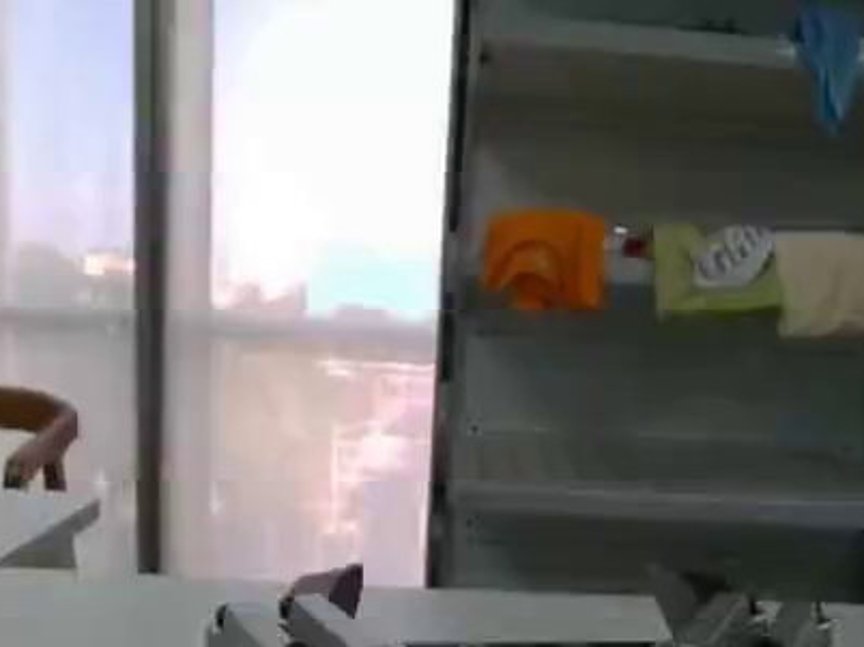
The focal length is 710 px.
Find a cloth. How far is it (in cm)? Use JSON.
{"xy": [544, 246], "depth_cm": 104.2}
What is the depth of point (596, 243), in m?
1.06
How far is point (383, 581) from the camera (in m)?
1.72
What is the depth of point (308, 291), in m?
1.64
